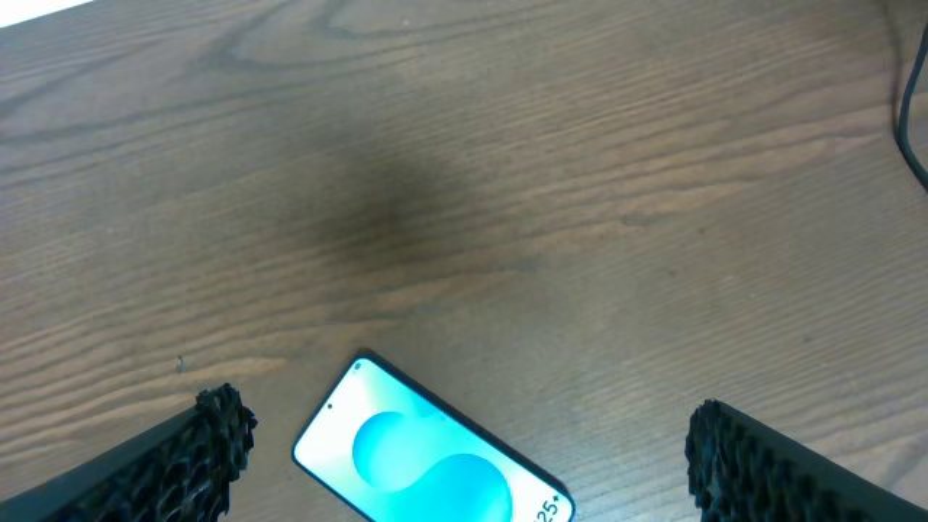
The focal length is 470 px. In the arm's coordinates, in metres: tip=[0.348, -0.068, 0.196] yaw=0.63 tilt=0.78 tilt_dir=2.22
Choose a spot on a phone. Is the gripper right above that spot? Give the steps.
Phone: pixel (437, 457)
Spot straight below the gripper: (472, 424)
Offset right in the picture ≈ -0.021 m
Offset up in the picture ≈ -0.018 m
Picture right, in the arm's axes = (cos(yaw), sin(yaw)) = (cos(0.63), sin(0.63)) = (0.808, 0.589)
Picture up, in the arm's axes = (-sin(yaw), cos(yaw)) = (-0.589, 0.808)
Move = offset right · picture right + offset up · picture up = -0.021 · (0.808, 0.589) + (-0.018) · (-0.589, 0.808) = (-0.006, -0.027) m
Goal = tip + move = (0.348, -0.068) + (-0.006, -0.027) = (0.342, -0.095) m
Length of the move = √((-0.006)² + (-0.027)²) = 0.028 m
Lined up (within 0.02 m)? 0.028 ≥ 0.02, so no
